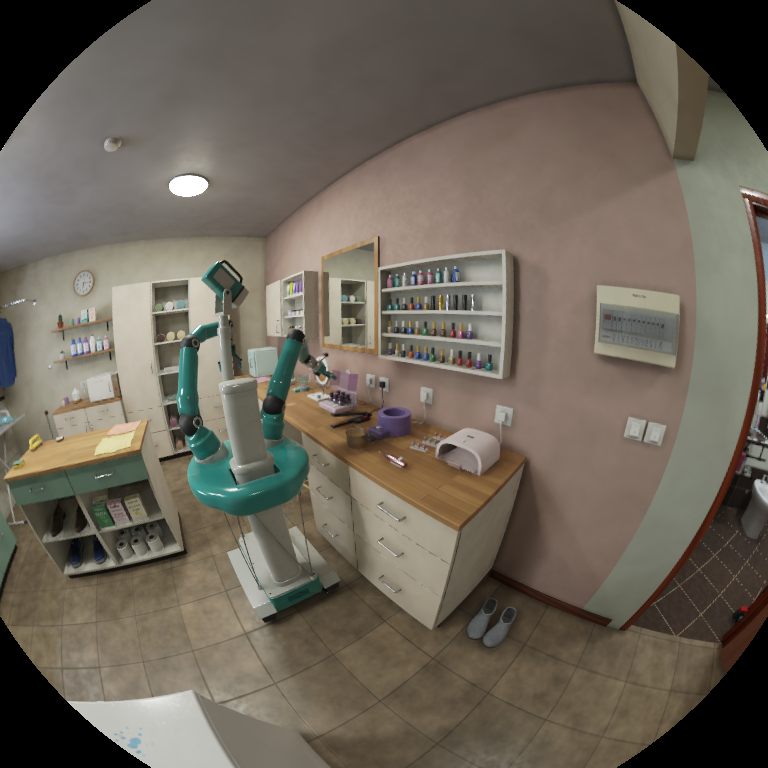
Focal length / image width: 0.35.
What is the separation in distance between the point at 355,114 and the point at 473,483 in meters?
1.850

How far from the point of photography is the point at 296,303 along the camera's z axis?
8.034ft

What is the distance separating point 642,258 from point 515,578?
5.408 ft

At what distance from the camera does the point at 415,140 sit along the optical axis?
1126mm

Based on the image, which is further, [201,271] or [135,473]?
[201,271]

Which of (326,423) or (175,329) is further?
(175,329)

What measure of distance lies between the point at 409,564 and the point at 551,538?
2.297 ft

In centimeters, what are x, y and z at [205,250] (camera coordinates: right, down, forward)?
(-217.1, -162.4, 251.0)

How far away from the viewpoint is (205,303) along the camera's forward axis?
2393 millimetres

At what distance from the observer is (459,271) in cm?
115.1

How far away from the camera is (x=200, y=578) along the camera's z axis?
1.089m

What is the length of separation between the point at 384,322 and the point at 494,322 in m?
0.650

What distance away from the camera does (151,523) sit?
121.3cm

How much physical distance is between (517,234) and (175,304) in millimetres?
3367

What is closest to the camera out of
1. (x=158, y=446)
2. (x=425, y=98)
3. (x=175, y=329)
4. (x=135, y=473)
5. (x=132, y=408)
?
(x=425, y=98)

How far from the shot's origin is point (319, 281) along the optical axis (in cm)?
209.0

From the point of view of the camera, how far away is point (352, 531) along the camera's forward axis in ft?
3.998

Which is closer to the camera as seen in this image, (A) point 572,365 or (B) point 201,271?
(A) point 572,365

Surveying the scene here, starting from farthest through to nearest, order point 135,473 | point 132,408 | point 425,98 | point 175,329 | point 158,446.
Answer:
point 175,329 > point 158,446 > point 132,408 > point 135,473 > point 425,98

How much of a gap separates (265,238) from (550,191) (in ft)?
11.090

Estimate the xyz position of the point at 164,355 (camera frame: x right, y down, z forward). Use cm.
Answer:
(-257.8, -33.5, 243.3)

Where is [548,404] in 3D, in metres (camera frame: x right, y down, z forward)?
(0.668, 0.083, 0.957)

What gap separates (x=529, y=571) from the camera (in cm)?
106.0
